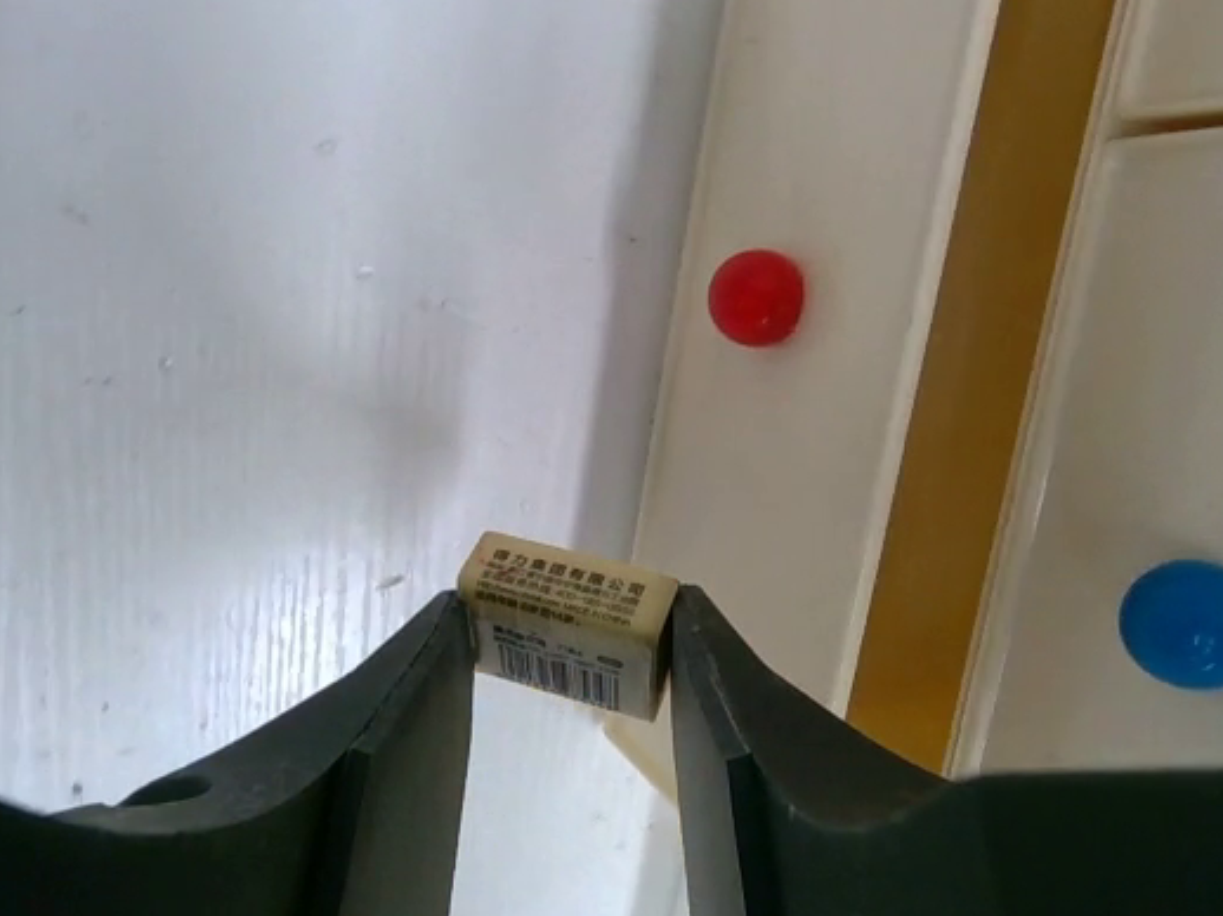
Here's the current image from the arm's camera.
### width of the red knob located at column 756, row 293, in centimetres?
1.8 centimetres

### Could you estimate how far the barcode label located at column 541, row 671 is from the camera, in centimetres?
14.1 centimetres

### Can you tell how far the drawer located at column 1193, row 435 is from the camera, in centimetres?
14.2 centimetres

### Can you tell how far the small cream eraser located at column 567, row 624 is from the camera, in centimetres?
13.2 centimetres

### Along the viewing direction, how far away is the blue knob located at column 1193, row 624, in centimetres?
13.3 centimetres

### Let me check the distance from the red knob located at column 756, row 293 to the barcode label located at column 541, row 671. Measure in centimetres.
8.4 centimetres

